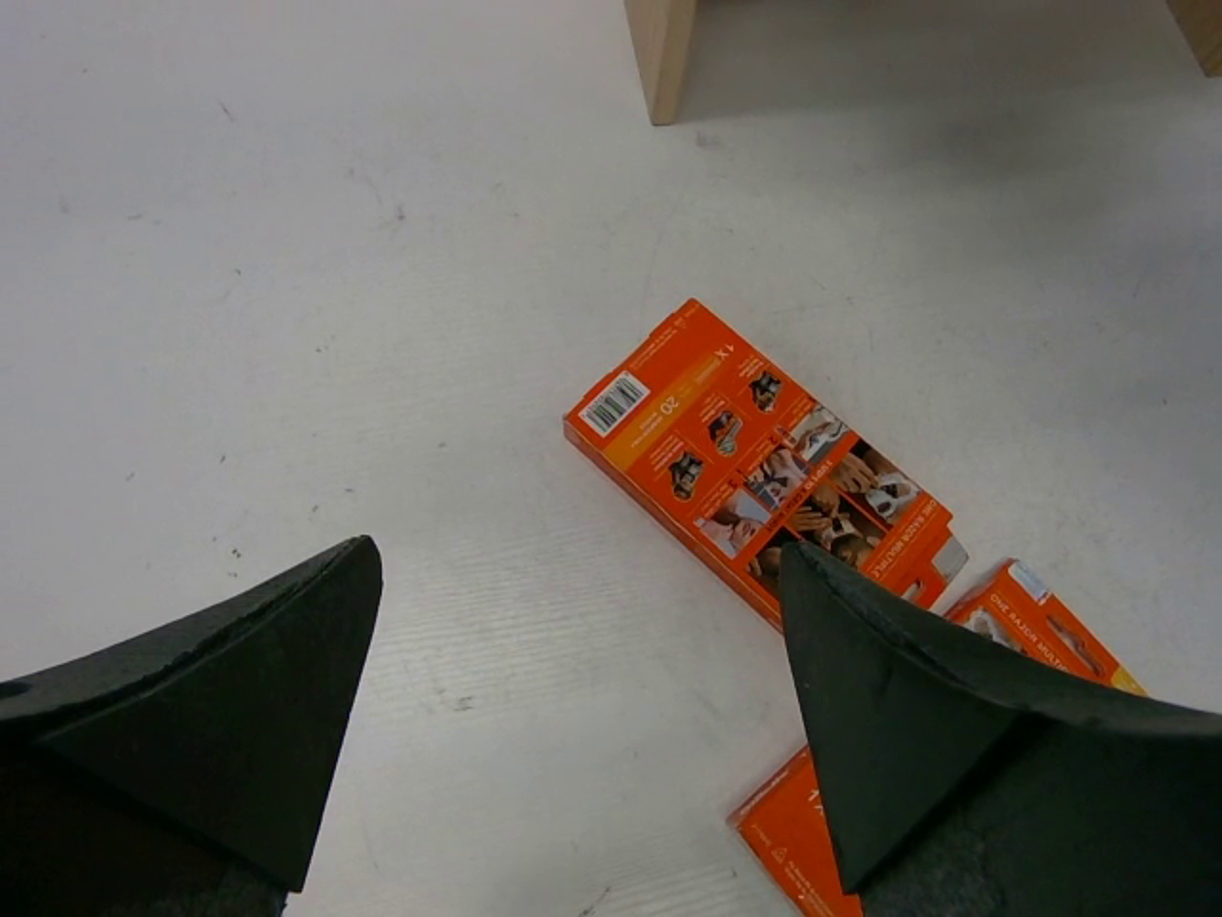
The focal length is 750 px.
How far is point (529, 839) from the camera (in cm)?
33.4
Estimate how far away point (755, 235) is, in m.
0.443
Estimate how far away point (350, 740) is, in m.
0.343
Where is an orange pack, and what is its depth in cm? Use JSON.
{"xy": [718, 444], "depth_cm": 37.2}
